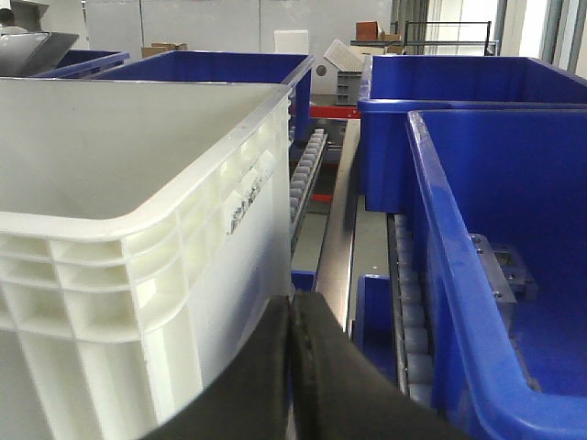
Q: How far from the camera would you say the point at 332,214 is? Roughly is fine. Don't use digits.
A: Sixty-three centimetres
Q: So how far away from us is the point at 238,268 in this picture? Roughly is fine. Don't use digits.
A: Thirty-one centimetres
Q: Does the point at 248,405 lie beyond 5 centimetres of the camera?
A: Yep
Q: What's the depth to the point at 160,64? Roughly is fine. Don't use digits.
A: One hundred two centimetres
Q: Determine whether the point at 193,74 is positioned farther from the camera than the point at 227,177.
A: Yep
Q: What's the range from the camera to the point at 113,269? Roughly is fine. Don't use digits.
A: Nineteen centimetres
